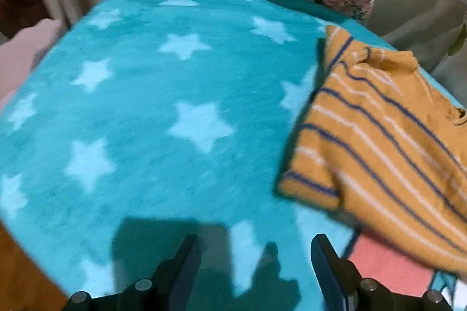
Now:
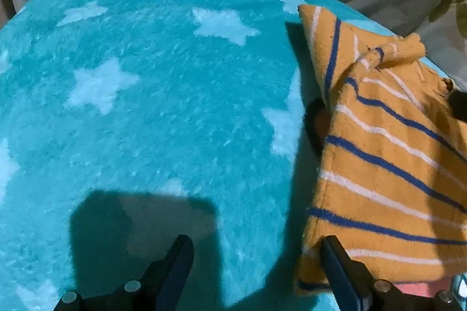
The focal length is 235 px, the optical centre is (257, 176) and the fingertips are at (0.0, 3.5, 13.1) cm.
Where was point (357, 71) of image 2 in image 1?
[348, 57]
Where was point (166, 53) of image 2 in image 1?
[230, 38]
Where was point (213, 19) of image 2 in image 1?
[266, 25]
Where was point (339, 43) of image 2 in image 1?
[345, 50]
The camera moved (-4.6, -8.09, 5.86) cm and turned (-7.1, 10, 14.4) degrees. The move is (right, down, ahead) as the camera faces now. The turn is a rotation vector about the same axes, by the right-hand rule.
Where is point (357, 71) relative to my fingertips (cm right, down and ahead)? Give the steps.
In image 1: (348, 57)
Lens distortion: significant, but it mostly cancels in the depth
Corrected for the turn = (348, 57) rotated by (7.1, -10, -14.4) degrees = (272, 9)
Disparity in x = 272 - 357 = -85 px
Pixels from centre = 272 - 257 = 15 px
Depth = (focal length × move right - pixels from centre × move ahead) / disparity = (235 × (-4.6) - 15 × 5.86) / (-85) = (-1081 - 87.9) / (-85) = -1168.9 / (-85) = 13.8 cm
Right of the camera ≈ 6.9 cm
Down from the camera ≈ -7.2 cm
From the fingertips = (right, down, depth) - fingertips = (6.9, -7.2, 13.8) - (0.0, 3.5, 13.1) = (6.9, -10.7, 0.7) cm
Between the fingers? no
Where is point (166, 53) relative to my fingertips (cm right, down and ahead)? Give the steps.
In image 1: (230, 38)
Lens distortion: too large to triangulate
Depth by eye ≈ 15.1 cm
Right of the camera ≈ -6.9 cm
Down from the camera ≈ -9.4 cm
From the fingertips = (right, down, depth) - fingertips = (-6.9, -9.4, 15.1) - (0.0, 3.5, 13.1) = (-6.9, -12.9, 2.0) cm
Between the fingers? no
